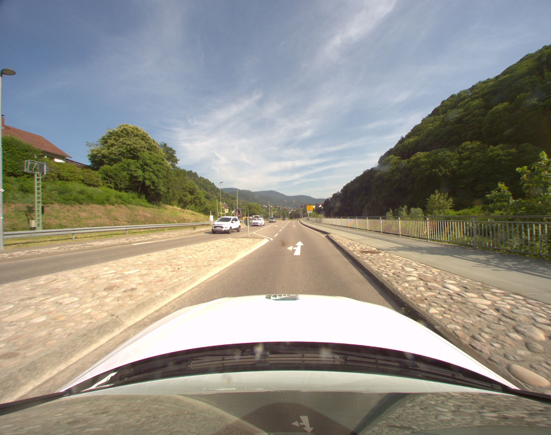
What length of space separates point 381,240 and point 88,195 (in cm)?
3667

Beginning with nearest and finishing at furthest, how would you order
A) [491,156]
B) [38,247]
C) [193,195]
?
[38,247] → [193,195] → [491,156]

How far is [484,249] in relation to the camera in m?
7.21

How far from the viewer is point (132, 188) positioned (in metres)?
40.6

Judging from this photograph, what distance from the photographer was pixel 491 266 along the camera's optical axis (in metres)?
5.18

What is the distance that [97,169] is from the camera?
4060 cm

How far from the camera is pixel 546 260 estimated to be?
5.46 meters

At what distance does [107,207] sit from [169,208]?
14.7 metres

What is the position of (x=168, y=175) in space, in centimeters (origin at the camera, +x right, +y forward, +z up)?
(-2428, 4532, 879)

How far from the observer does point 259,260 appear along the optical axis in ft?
23.1

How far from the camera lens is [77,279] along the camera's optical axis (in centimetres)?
420

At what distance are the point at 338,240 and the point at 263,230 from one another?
43.0 ft

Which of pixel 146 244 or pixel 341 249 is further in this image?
pixel 146 244

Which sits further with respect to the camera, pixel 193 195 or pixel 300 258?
pixel 193 195

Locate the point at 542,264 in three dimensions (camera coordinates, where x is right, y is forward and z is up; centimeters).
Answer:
(646, 507, -118)

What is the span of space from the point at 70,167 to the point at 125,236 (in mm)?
26061

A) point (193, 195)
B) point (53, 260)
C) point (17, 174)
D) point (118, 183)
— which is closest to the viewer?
point (53, 260)

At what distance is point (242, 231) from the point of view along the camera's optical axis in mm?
22312

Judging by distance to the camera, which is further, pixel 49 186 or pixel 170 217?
pixel 170 217

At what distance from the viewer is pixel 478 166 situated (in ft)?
259

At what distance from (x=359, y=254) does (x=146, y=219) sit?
120 ft

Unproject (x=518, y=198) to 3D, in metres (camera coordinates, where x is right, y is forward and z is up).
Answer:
(8.05, 6.94, 0.60)

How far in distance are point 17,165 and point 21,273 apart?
30.3m
